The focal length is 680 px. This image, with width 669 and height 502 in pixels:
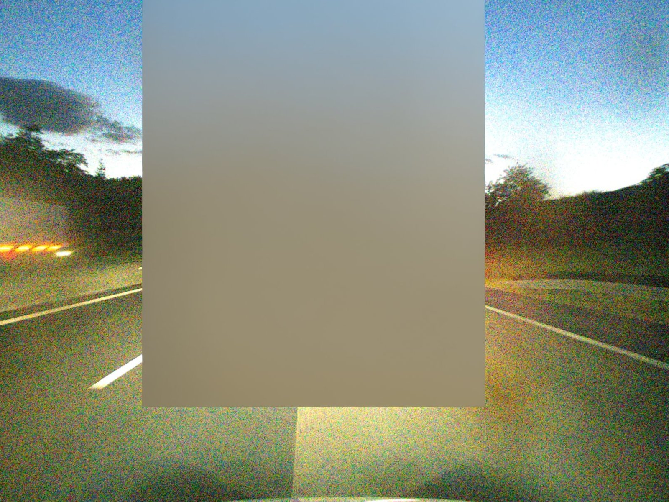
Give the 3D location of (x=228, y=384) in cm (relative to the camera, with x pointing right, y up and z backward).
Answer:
(-120, -144, -766)

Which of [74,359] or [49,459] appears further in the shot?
[74,359]

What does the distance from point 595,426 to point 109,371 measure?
5563 millimetres

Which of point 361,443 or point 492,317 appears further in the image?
point 492,317

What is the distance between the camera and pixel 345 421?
6.08 meters

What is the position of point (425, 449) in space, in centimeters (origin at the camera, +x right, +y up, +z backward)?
(72, -149, -535)

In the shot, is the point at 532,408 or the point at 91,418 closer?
the point at 91,418

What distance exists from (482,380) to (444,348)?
273 cm

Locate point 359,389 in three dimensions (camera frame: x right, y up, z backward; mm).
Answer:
(278, -1464, -7504)

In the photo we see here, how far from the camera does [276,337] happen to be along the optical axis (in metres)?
11.8

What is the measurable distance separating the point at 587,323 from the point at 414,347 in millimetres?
6035

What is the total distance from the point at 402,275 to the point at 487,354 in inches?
259

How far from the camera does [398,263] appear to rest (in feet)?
58.4

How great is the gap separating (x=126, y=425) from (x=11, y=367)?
11.4 feet

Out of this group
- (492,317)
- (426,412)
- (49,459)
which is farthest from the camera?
(492,317)

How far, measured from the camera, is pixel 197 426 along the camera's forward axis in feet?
19.1

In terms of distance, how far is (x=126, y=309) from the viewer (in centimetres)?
1641

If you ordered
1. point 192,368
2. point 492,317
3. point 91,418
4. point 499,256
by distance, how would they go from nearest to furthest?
point 91,418 → point 192,368 → point 492,317 → point 499,256

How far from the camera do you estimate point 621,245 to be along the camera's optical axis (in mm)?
27871

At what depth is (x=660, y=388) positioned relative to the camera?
783cm

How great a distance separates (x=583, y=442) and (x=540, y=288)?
20677 mm

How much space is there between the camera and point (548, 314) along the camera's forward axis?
55.3 ft

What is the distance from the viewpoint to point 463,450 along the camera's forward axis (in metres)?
5.34
